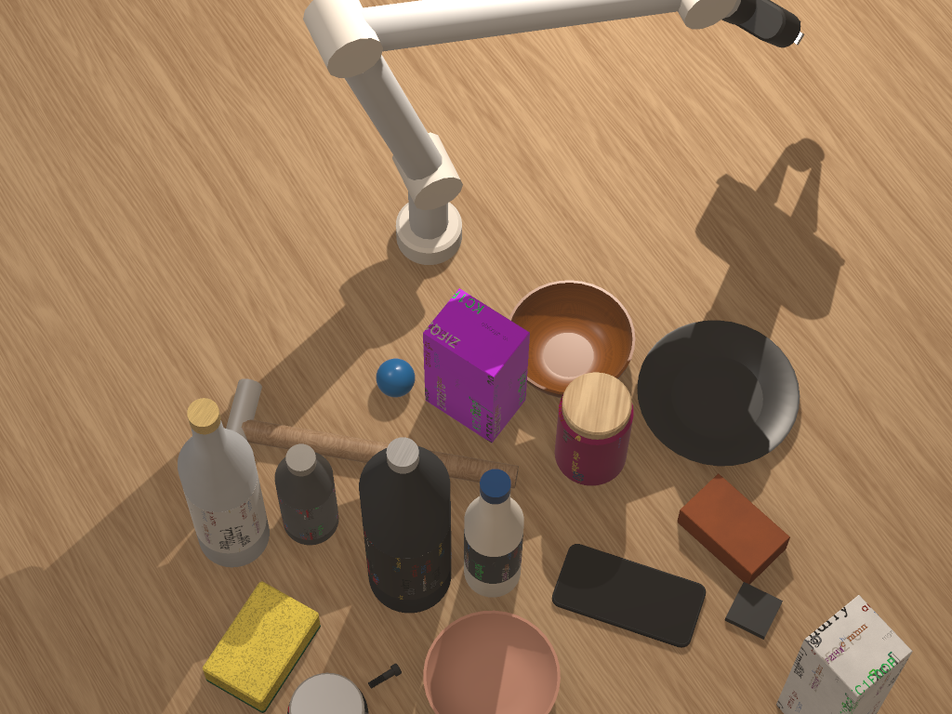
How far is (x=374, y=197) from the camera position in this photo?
2.441 meters

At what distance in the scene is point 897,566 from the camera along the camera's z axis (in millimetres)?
2237

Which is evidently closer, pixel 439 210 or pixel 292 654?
pixel 292 654

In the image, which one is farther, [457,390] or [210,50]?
[210,50]

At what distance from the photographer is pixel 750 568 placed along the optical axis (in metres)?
2.198

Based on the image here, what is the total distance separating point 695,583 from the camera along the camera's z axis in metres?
2.219

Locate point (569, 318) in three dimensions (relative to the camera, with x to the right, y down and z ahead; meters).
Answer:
(0.105, -0.043, 2.361)

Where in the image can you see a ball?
[395,377]

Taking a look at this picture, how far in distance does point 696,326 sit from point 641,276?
0.094 metres

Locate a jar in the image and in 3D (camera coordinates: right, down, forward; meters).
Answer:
(593, 429), at (0.121, 0.074, 2.164)

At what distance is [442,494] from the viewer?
2008 mm

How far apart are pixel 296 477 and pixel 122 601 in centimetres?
24.9

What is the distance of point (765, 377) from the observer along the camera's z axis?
233.0 centimetres

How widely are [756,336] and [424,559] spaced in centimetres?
49.9

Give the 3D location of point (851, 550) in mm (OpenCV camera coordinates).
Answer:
(399, 206, 2245)

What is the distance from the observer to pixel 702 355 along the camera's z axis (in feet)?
7.693

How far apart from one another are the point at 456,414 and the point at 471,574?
0.198m

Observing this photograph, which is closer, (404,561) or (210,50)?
(404,561)

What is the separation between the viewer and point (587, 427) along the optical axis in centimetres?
216.5
